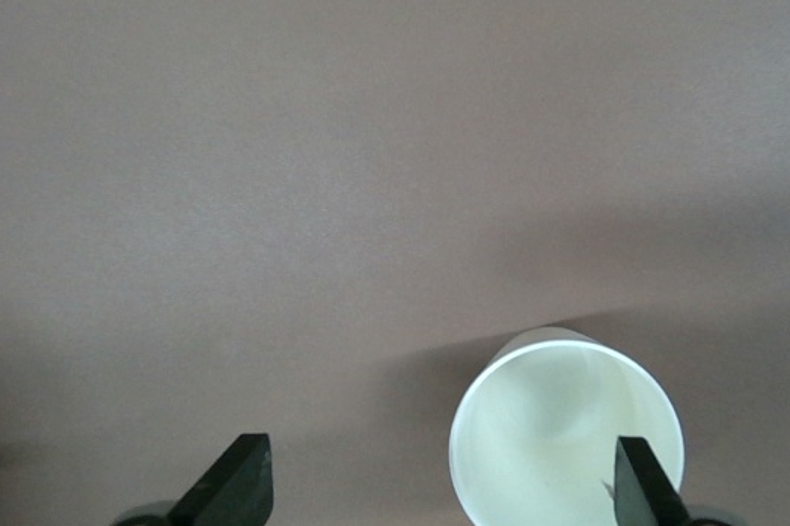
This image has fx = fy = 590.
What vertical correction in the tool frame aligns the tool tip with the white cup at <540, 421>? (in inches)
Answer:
1.1 down
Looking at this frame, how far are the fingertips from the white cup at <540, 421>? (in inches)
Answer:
4.6
